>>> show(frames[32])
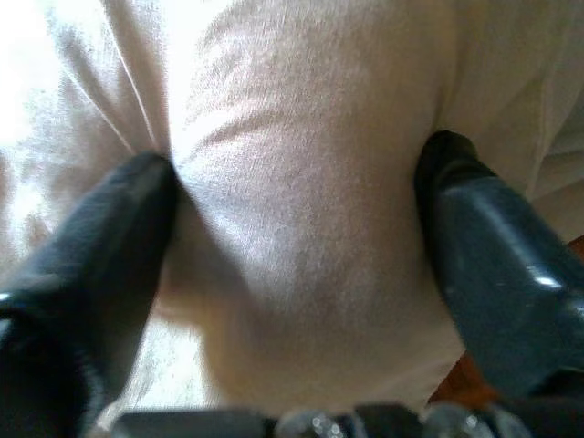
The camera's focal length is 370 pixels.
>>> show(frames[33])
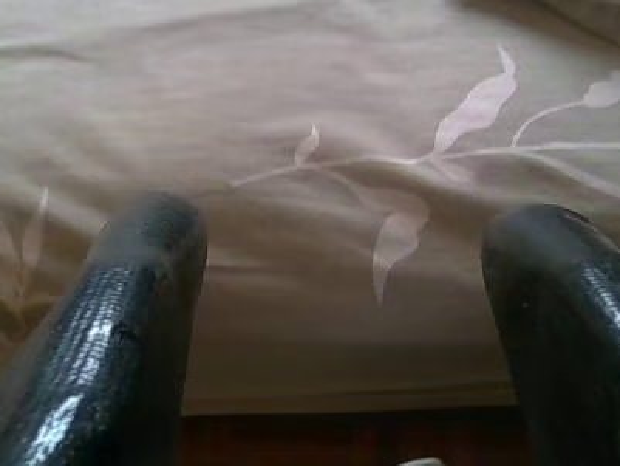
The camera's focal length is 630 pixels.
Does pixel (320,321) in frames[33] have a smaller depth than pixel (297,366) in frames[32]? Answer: No
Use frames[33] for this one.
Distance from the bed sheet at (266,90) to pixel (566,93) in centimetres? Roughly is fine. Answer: 15 cm
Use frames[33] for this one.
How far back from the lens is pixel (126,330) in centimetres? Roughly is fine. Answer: 6 cm
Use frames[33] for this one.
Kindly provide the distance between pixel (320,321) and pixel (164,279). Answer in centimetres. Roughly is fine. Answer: 26 cm
